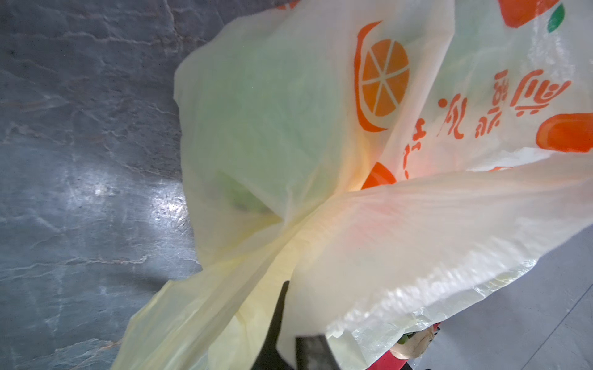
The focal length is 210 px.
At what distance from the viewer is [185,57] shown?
0.100 meters

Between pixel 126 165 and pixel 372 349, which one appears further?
pixel 372 349

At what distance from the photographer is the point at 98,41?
84mm

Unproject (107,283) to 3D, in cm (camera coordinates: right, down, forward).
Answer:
(-11.2, 6.0, 12.3)

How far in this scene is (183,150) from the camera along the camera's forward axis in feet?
0.377

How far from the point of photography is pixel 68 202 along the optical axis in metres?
0.100

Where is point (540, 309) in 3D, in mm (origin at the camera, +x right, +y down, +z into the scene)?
(675, 347, 574)

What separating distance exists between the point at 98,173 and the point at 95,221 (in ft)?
0.085

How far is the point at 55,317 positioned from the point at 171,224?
2.99 inches

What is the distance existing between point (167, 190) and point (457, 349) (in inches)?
38.68

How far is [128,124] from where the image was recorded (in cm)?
9.9

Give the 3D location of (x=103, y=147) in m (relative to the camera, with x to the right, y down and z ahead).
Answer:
(-0.091, -0.013, 0.098)

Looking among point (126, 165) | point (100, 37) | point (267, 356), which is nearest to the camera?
point (267, 356)

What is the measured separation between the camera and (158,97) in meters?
0.101

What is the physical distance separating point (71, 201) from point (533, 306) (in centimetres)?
97.3

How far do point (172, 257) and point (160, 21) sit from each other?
12.4 centimetres

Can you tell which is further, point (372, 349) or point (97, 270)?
point (372, 349)

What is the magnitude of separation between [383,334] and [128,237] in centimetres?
21.9

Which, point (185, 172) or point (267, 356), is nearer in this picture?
point (267, 356)

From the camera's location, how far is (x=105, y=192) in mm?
105

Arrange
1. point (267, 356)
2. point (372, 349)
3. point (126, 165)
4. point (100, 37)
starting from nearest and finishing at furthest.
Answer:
point (267, 356) → point (100, 37) → point (126, 165) → point (372, 349)

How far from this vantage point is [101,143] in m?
0.097

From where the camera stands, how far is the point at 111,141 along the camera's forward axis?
0.324 feet
